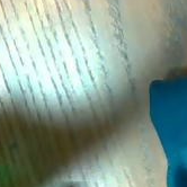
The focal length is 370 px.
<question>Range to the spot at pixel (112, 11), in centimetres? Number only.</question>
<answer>21.8</answer>
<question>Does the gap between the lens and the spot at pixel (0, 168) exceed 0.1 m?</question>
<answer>yep</answer>
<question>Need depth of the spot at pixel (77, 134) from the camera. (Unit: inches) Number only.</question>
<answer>8.9</answer>
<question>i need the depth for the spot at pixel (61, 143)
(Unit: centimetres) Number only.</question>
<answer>22.9</answer>
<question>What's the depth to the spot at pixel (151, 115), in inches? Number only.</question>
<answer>8.3</answer>
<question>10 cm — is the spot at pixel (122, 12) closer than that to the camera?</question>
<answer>nope</answer>
